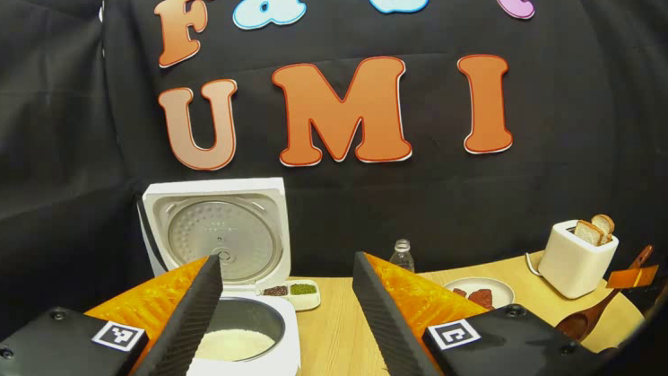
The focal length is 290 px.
Operator: Is it the surface at (409, 36) or the surface at (214, 135) that's farther from the camera?
Robot: The surface at (214, 135).
Operator: How far does the camera sit from the surface at (275, 242) (cm)? Round it. Don't use digits.
Robot: Forty-eight centimetres.
Operator: Is the surface at (198, 199) at a shallower depth than the surface at (300, 304)?
Robot: Yes.
Operator: Order the surface at (413, 11) and the surface at (506, 198) by distance to the camera: which is closest?
Robot: The surface at (413, 11).
Operator: In the actual world, the surface at (409, 36) is how far from the surface at (198, 199) (cm)? Round it. Don't use digits.
Robot: Seventy-one centimetres.
